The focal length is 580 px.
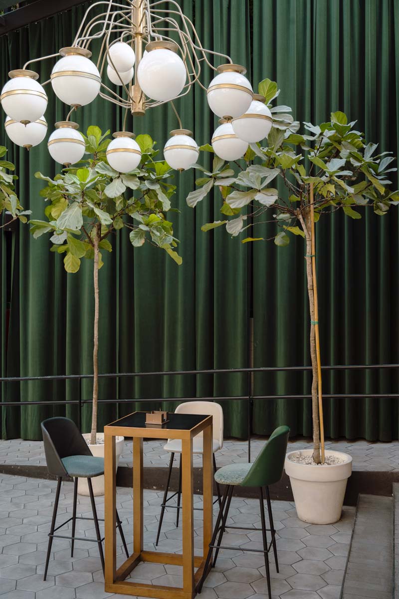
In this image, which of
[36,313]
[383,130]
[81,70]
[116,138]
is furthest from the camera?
[36,313]

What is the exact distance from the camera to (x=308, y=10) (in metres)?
5.38

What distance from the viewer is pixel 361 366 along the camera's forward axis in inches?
165

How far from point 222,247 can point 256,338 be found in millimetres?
930

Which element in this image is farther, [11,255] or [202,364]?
[11,255]

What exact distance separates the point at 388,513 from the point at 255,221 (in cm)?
285

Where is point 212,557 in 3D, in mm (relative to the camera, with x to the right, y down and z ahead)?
(67, 1367, 3057)

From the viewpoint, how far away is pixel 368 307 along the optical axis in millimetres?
5141

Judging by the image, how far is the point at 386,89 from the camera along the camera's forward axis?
5152 mm

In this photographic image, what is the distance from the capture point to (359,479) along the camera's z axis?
3.92 meters

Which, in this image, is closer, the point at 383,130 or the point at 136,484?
the point at 136,484

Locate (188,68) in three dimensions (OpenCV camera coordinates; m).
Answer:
(-0.10, -2.15, 5.38)

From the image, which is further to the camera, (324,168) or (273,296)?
(273,296)

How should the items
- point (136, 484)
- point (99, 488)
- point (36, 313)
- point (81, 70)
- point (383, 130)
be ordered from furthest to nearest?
1. point (36, 313)
2. point (383, 130)
3. point (99, 488)
4. point (136, 484)
5. point (81, 70)

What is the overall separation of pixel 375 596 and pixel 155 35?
270 cm

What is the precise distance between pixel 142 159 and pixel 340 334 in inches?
98.3

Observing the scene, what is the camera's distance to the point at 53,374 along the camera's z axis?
611 centimetres

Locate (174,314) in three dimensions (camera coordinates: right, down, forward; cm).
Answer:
(-24, 15, 571)

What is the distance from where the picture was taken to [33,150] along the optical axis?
247 inches

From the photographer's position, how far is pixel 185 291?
567 cm

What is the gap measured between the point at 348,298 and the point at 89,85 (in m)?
3.62

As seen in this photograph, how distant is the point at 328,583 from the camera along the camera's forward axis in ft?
9.31

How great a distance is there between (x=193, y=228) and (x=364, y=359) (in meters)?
2.05
